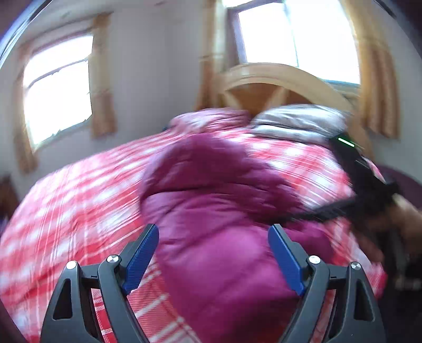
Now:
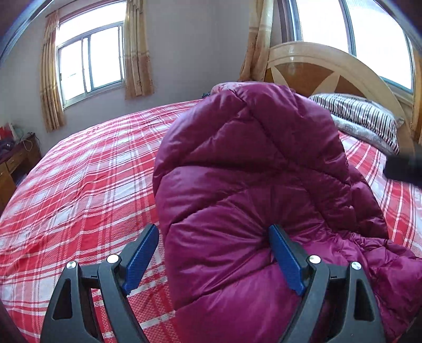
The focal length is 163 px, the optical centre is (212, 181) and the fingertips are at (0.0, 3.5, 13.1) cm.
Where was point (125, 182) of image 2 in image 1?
[113, 214]
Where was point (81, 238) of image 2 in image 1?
[86, 260]
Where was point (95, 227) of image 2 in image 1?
[96, 250]
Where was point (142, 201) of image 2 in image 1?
[130, 225]
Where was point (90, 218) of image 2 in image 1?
[90, 245]
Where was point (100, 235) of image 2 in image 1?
[102, 255]
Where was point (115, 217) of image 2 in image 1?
[111, 241]
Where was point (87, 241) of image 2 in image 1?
[92, 261]
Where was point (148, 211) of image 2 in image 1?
[137, 231]
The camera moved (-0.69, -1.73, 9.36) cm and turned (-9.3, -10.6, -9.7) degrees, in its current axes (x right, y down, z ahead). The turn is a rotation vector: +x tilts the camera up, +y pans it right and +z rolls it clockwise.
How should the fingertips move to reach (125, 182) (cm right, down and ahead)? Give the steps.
Same point in image 1: (113, 214)
Lens distortion: too large to triangulate
Estimated depth ≈ 30.9 cm
Right of the camera ≈ -18.3 cm
Down from the camera ≈ 0.3 cm
Offset = (right, down, depth) - fingertips = (-18.3, 0.3, 30.9) - (0.0, 3.5, 13.1) = (-18.3, -3.2, 17.8) cm
Between the fingers? no
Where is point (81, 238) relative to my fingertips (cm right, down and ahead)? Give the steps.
Same point in image 1: (86, 260)
Lens distortion: too large to triangulate
Estimated depth ≈ 18.7 cm
Right of the camera ≈ -21.0 cm
Down from the camera ≈ 9.1 cm
Offset = (right, down, depth) - fingertips = (-21.0, 9.1, 18.7) - (0.0, 3.5, 13.1) = (-21.0, 5.6, 5.6) cm
Between the fingers? no
